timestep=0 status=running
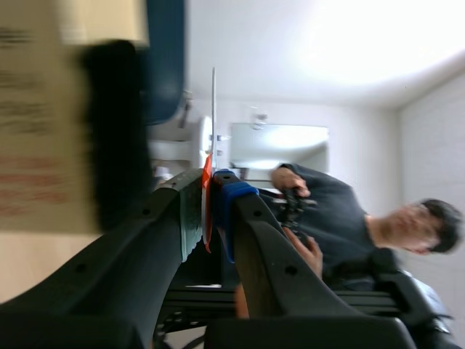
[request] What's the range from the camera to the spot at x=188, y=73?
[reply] Estimated at 2.25 meters.
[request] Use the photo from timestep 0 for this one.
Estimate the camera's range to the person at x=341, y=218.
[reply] 1.05 meters from the camera.
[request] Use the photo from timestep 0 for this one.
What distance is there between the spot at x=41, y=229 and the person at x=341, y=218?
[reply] Roughly 1.04 meters in a straight line.
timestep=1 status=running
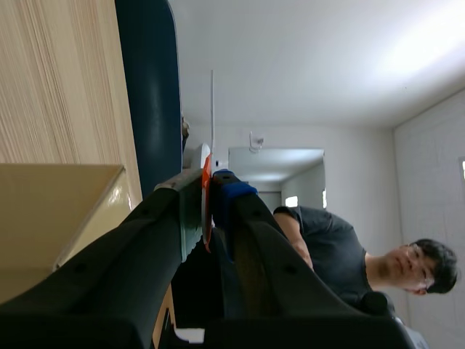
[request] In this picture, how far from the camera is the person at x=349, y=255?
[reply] About 1.05 meters from the camera.
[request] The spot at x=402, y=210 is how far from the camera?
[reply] Roughly 2.59 meters from the viewpoint.
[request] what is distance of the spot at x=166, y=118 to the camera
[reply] It's 0.60 meters away.
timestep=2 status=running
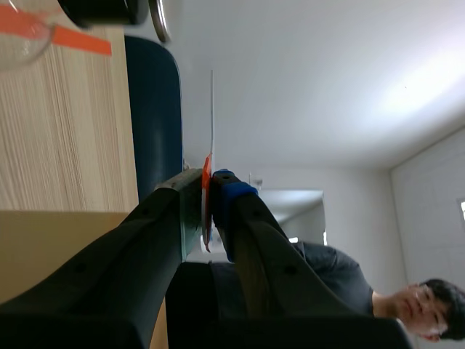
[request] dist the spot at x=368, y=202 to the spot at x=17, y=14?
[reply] 2.89 meters
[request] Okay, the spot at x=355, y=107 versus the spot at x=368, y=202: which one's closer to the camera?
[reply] The spot at x=355, y=107 sits closer.
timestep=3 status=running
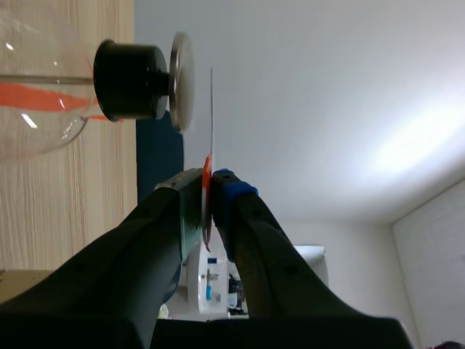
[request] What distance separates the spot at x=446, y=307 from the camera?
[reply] Looks like 2.09 meters.
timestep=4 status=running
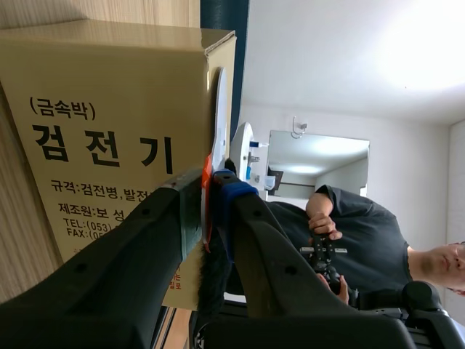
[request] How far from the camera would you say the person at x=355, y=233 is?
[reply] It's 1.09 meters away.
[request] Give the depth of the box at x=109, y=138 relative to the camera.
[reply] It's 0.14 meters away.
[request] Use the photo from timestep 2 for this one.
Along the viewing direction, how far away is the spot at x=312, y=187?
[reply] I'd say 2.75 meters.
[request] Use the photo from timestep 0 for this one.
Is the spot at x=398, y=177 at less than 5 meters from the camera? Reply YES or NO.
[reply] YES.
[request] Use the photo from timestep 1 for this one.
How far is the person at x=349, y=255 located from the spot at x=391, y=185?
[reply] The distance is about 1.92 meters.
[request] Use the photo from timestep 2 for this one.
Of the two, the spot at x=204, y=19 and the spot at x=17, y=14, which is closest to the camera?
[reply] Going with the spot at x=17, y=14.
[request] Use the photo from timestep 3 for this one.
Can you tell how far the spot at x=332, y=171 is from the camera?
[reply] Around 1.93 meters.
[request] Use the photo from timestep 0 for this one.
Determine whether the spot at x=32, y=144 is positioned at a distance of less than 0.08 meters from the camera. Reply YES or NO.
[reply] NO.
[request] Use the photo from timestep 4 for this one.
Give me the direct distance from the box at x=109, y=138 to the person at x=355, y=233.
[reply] It's about 1.11 meters.
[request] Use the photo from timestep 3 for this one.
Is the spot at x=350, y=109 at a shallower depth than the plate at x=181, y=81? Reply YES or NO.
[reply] NO.
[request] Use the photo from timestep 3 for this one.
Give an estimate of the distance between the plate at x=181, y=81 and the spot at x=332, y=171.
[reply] It comes to 1.92 meters.
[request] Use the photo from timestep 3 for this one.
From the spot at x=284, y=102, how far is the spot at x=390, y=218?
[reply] approx 1.90 meters
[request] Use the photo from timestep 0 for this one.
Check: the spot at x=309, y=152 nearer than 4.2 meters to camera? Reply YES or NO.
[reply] YES.
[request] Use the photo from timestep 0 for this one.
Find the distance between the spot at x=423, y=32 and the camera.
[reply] 1.62 meters, roughly.
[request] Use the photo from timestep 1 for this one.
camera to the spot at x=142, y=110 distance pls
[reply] Roughly 0.55 meters from the viewpoint.
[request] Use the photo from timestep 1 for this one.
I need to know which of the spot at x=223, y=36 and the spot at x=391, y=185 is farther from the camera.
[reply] It's the spot at x=391, y=185.
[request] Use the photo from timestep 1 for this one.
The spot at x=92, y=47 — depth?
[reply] The camera is 0.36 meters from the spot at x=92, y=47.
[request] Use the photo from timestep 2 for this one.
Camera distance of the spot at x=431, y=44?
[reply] It's roughly 1.28 meters from the lens.
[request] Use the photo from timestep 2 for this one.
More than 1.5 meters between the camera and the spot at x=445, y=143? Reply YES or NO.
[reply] YES.
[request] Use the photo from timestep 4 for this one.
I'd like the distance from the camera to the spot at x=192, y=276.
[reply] 0.18 meters or so.
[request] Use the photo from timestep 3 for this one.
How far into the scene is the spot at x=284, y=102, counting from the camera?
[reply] It's about 1.37 meters away.
